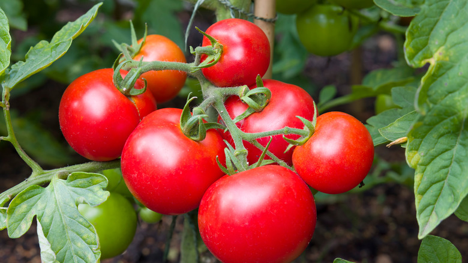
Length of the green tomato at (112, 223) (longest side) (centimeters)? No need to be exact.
Maybe 5 cm.
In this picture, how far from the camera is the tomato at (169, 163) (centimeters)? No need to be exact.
39 cm, roughly.
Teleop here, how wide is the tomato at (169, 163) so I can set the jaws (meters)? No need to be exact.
Probably around 0.07 m.
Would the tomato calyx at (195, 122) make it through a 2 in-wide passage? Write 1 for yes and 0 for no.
1
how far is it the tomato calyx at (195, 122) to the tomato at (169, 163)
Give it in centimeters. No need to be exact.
Roughly 3 cm.
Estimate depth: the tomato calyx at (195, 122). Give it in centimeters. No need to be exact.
It's about 39 cm away.
